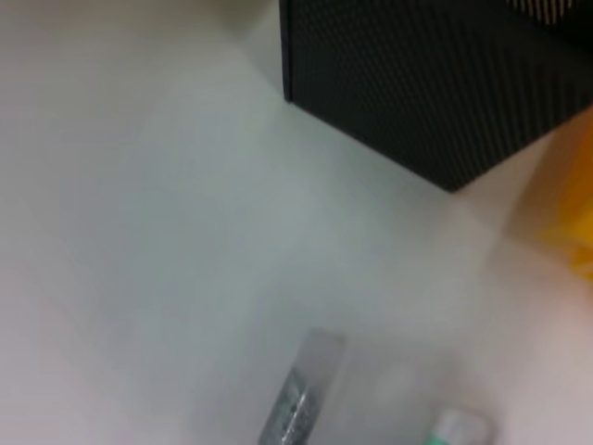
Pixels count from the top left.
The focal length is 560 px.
In this picture, how far from the camera is the grey knife near (298, 400)?
=> Approximately 18.6 centimeters
Quick one: depth of the spot at (177, 227)?
=> Approximately 19.7 centimeters
Which of the two, the spot at (216, 404) or the spot at (497, 159), is further from the camera?
=> The spot at (216, 404)
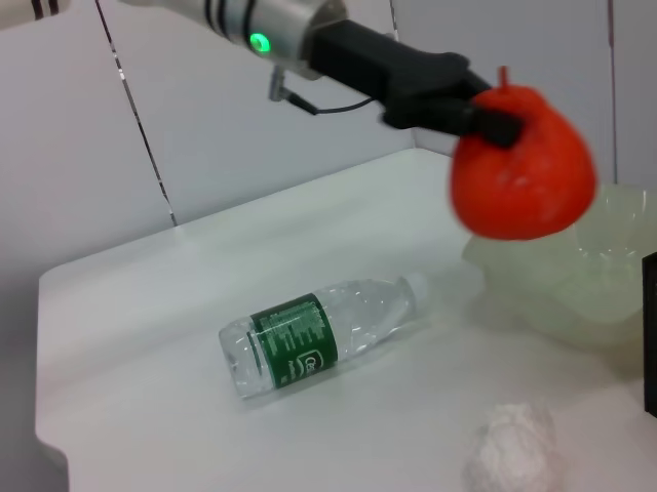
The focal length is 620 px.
In this picture, how far from the camera is the plate near (585, 278)?
=> Approximately 54.9 centimeters
Quick one: depth of the spot at (365, 141)?
=> Approximately 99.4 centimeters
Which of the two, the spot at (229, 77) or the spot at (375, 282), is further from the camera?
=> The spot at (229, 77)
